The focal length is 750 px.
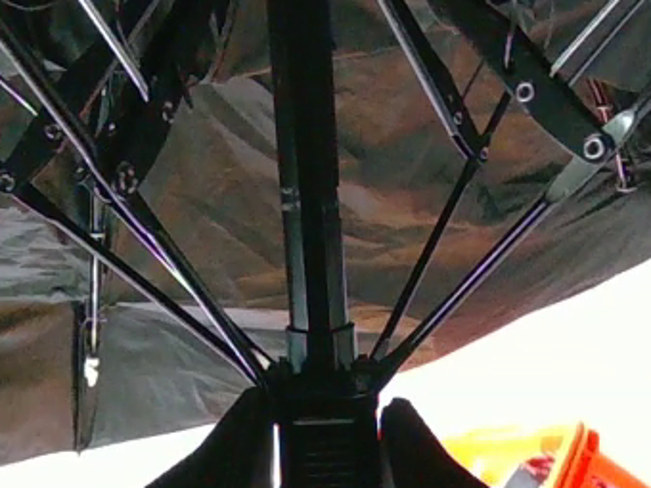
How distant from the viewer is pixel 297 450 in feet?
0.418

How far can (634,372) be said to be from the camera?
90.6 centimetres

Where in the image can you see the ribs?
(110,222)

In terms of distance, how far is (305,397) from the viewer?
128 millimetres

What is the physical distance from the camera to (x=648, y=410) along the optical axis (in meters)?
0.887

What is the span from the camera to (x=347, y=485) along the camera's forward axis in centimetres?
12.7

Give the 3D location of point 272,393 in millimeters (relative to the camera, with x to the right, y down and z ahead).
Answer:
(-9, 26, 131)

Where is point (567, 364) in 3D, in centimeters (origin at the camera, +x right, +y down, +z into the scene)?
(29.3, 14.6, 89.2)

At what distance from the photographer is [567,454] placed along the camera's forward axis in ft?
1.773

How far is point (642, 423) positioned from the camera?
88.3 centimetres

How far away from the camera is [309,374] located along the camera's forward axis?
12.9 centimetres
